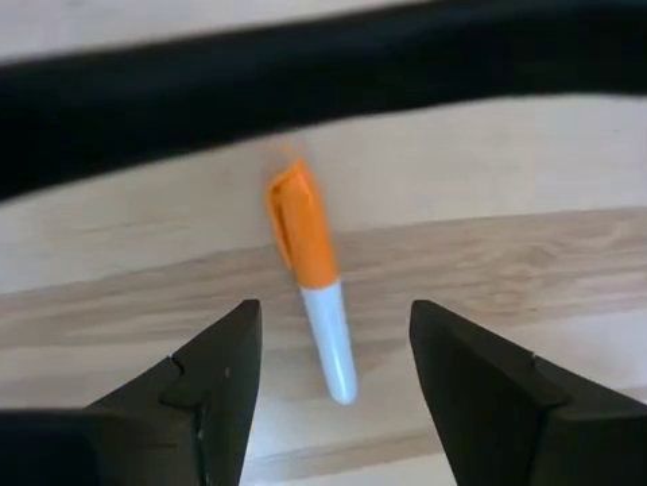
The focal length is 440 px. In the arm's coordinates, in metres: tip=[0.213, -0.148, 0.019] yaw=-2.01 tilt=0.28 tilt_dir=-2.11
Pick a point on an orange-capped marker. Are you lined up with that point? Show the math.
Orange-capped marker: pixel (312, 276)
Going straight down, the gripper lands at: (315, 286)
Gap right in the image: about -0.001 m
Gap up in the image: about 0.003 m
Image right, in the arm's axes = (cos(yaw), sin(yaw)) = (cos(-2.01), sin(-2.01)) = (-0.425, -0.905)
Image up, in the arm's axes = (-sin(yaw), cos(yaw)) = (0.905, -0.425)
Move = gap right * image right + gap up * image up = -0.001 * (-0.425, -0.905) + 0.003 * (0.905, -0.425) = (0.003, 0.000) m
Target = tip + move = (0.213, -0.148) + (0.003, 0.000) = (0.216, -0.148) m
Length of the move = sqrt(0.003^2 + 0.000^2) = 0.003 m
Lined up (within 0.02 m)? 0.003 < 0.02, so yes
